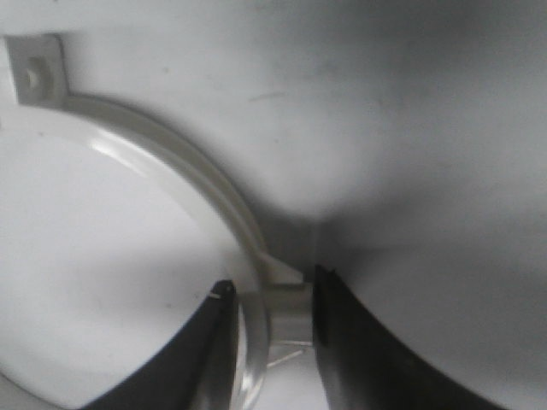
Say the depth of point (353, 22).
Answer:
about 10.7 cm
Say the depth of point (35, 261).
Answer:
about 13.9 cm
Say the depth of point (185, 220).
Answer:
about 12.9 cm
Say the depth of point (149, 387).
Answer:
about 6.7 cm
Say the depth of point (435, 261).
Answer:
about 12.4 cm
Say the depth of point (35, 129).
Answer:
about 11.0 cm
